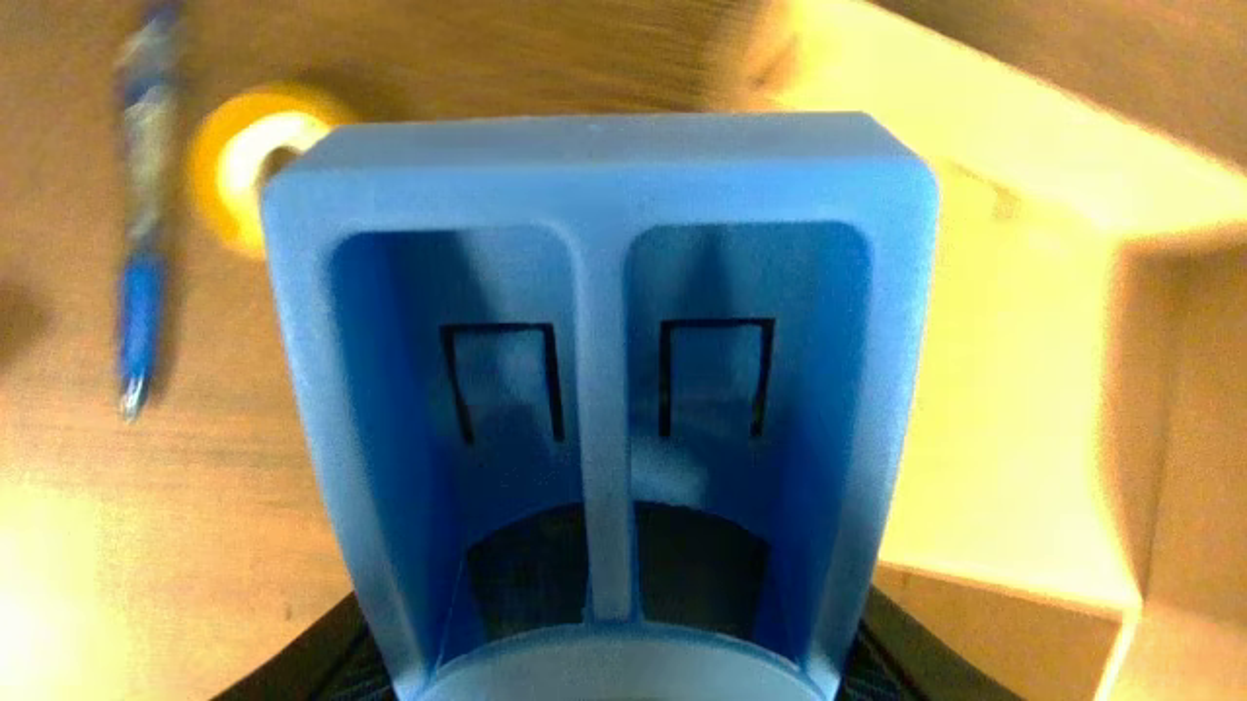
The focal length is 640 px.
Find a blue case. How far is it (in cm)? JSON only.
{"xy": [604, 298], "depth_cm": 5.2}
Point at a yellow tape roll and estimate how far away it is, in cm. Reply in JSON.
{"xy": [283, 115], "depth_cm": 21.2}
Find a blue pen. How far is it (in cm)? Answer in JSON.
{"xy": [149, 55], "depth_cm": 21.6}
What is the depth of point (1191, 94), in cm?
29.9
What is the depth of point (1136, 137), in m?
0.18
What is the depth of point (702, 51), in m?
0.25
